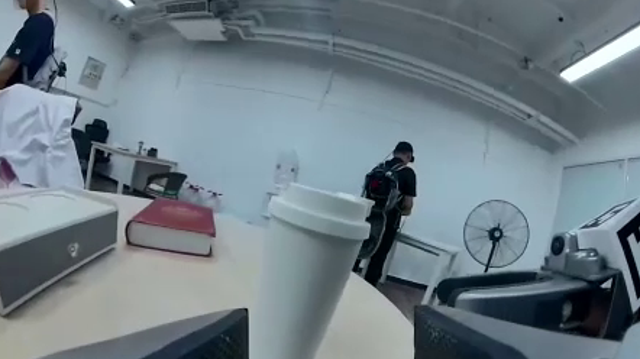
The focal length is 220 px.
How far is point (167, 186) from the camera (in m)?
2.432
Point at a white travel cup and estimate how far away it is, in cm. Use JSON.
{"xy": [317, 230], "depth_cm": 16.3}
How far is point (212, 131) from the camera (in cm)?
304.1
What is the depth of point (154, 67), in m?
3.082
